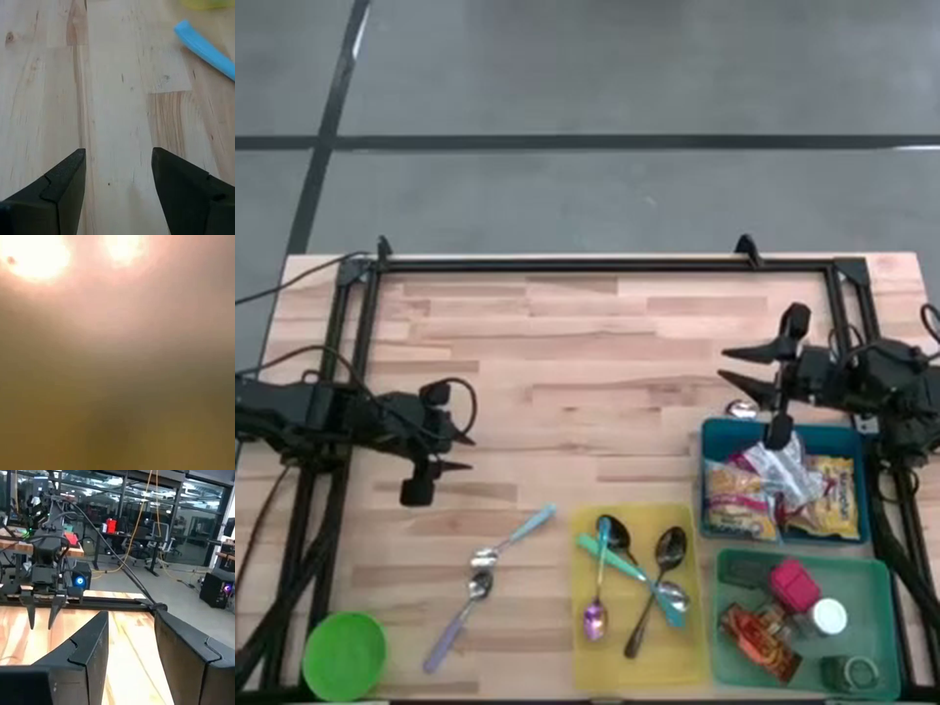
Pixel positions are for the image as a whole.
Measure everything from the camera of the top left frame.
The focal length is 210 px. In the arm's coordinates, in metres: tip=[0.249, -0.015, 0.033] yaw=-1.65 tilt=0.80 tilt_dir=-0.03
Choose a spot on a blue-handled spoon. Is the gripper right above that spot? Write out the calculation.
Blue-handled spoon: at (229, 65)
Where the gripper would land: (118, 175)
Offset right in the image ≈ 0.098 m
Offset up in the image ≈ 0.091 m
Image right, in the arm's axes = (cos(yaw), sin(yaw)) = (cos(-1.65), sin(-1.65)) = (-0.079, -0.997)
Image up, in the arm's axes = (-sin(yaw), cos(yaw)) = (0.997, -0.079)
Move = offset right · image right + offset up · image up = 0.098 · (-0.079, -0.997) + 0.091 · (0.997, -0.079) = (0.083, -0.105) m
Target = tip + move = (0.249, -0.015) + (0.083, -0.105) = (0.332, -0.120) m
Distance to move = √(0.083² + (-0.105)²) = 0.134 m
Lined up (within 0.02 m)? 0.134 ≥ 0.02, so no
